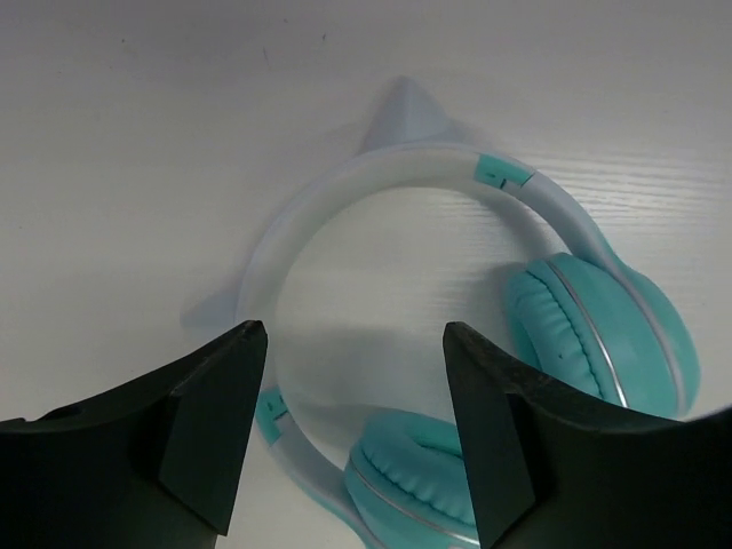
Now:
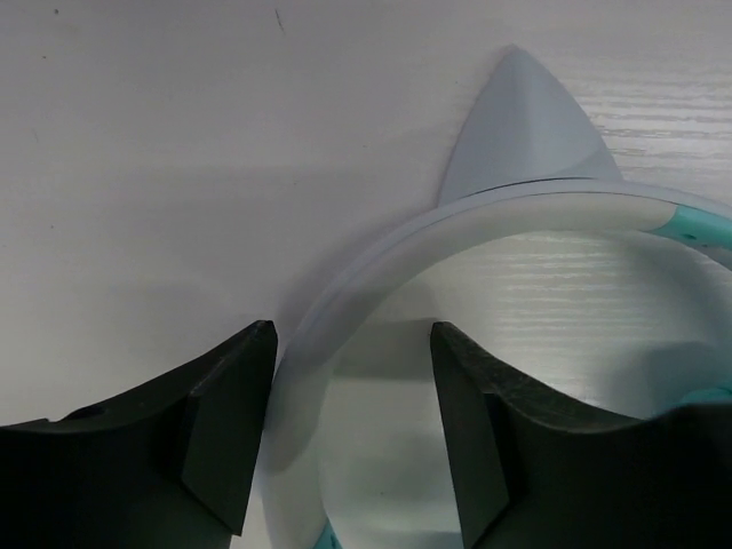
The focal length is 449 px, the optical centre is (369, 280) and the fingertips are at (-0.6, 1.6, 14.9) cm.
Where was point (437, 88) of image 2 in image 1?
[357, 100]
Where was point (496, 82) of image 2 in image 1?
[393, 97]
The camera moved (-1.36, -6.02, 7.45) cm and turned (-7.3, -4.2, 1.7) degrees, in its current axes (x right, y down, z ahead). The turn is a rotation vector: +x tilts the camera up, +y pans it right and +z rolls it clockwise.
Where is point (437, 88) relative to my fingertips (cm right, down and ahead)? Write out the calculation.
Same point in image 1: (357, 100)
Lens distortion: small
Without the rotation = (357, 100) rotated by (7.3, 4.2, -1.7) degrees = (384, 30)
Parallax in y = 30 − 88 = -58 px
Pixels from centre = 30 − 280 = -250 px
Depth = (focal length × move down − pixels from centre × move ahead) ÷ parallax = (449 × (-6.02) − (-250) × 7.45) ÷ (-58) = (-2702.98 − (-1862.5)) ÷ (-58) = -840.48 ÷ (-58) = 14.5 cm
Right of the camera = (x − centre x) × depth ÷ focal length = (437 − 369) × 14.5 ÷ 449 = 2.2 cm
Down from the camera = (y − centre y) × depth ÷ focal length = (88 − 280) × 14.5 ÷ 449 = -6.2 cm
Offset = (right, down, depth) − fingertips = (2.2, -6.2, 14.5) − (-0.6, 1.6, 14.9) = (2.8, -7.8, -0.4) cm
Between the fingers? no
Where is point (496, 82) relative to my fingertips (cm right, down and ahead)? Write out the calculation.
Same point in image 1: (393, 97)
Lens distortion: small
Without the rotation = (393, 97) rotated by (7.3, 4.2, -1.7) degrees = (422, 24)
Parallax in x = 422 − 496 = -74 px
Pixels from centre = 422 − 369 = 53 px
Depth = (focal length × move right − pixels from centre × move ahead) ÷ parallax = (449 × (-1.36) − 53 × 7.45) ÷ (-74) = (-610.64 − 394.85) ÷ (-74) = -1005.49 ÷ (-74) = 13.6 cm
Right of the camera = (x − centre x) × depth ÷ focal length = (496 − 369) × 13.6 ÷ 449 = 3.8 cm
Down from the camera = (y − centre y) × depth ÷ focal length = (82 − 280) × 13.6 ÷ 449 = -6.0 cm
Offset = (right, down, depth) − fingertips = (3.8, -6.0, 13.6) − (-0.6, 1.6, 14.9) = (4.4, -7.6, -1.3) cm
Between the fingers? no
